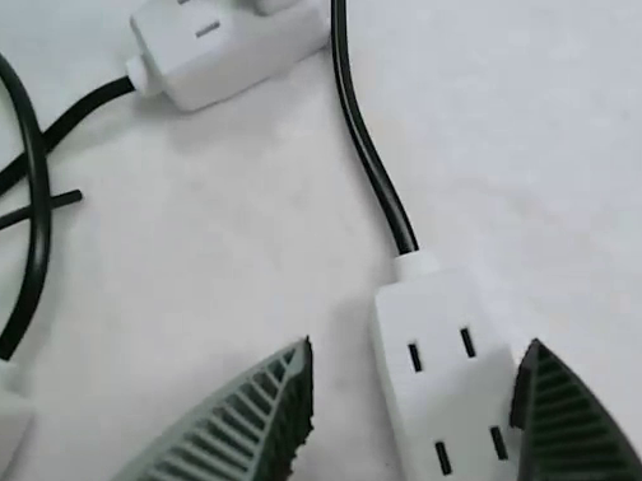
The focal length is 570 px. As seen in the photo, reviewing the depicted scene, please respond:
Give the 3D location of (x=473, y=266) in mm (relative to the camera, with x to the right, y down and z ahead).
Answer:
(40, 7, 149)

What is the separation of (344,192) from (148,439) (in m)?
0.083

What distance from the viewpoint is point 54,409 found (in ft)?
0.514

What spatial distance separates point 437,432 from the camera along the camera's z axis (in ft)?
0.394

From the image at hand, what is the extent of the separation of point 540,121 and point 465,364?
73mm

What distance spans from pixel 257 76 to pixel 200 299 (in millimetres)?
65

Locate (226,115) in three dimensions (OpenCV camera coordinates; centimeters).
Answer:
(-2.7, -3.6, 17.0)

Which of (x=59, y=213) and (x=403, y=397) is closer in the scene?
(x=403, y=397)

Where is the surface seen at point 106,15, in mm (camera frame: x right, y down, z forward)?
(-66, -70, 184)

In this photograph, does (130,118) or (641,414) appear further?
(130,118)

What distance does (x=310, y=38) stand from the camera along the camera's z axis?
161 millimetres

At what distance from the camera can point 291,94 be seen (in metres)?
0.168

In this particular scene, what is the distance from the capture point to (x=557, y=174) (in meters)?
0.151

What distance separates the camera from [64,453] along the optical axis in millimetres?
153

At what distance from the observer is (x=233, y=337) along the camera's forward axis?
0.154 m

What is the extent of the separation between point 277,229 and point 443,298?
0.052m

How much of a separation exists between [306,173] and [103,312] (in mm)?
68

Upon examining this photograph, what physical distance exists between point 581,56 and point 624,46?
1.2cm

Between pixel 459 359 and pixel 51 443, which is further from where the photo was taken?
pixel 51 443

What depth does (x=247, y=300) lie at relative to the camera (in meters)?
0.156

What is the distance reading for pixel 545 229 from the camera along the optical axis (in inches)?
5.85
